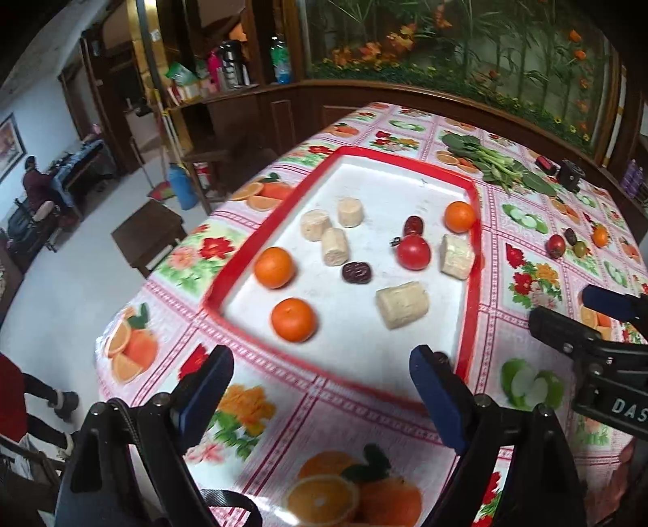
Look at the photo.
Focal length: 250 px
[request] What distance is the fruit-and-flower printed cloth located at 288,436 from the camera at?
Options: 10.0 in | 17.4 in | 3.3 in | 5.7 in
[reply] 5.7 in
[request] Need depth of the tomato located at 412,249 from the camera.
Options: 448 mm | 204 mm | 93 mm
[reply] 204 mm
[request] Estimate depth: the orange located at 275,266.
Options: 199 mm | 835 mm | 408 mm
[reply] 199 mm
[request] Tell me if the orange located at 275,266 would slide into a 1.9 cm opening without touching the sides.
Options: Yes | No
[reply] No
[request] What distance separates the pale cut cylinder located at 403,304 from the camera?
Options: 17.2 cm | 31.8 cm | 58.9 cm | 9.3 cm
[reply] 17.2 cm
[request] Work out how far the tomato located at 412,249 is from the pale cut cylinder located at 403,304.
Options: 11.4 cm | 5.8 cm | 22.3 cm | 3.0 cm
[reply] 5.8 cm
